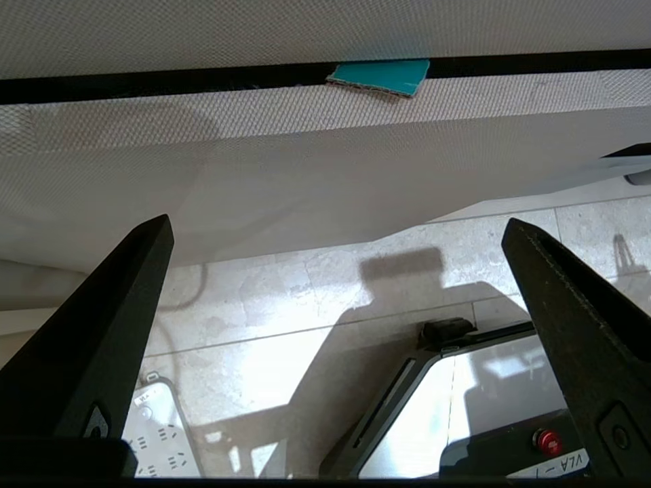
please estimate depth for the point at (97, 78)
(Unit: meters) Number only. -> 0.127
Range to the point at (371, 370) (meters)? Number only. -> 0.743
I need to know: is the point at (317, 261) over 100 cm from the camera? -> nope
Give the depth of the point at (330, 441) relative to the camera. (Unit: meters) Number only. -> 0.722
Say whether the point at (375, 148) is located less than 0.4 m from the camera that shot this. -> yep
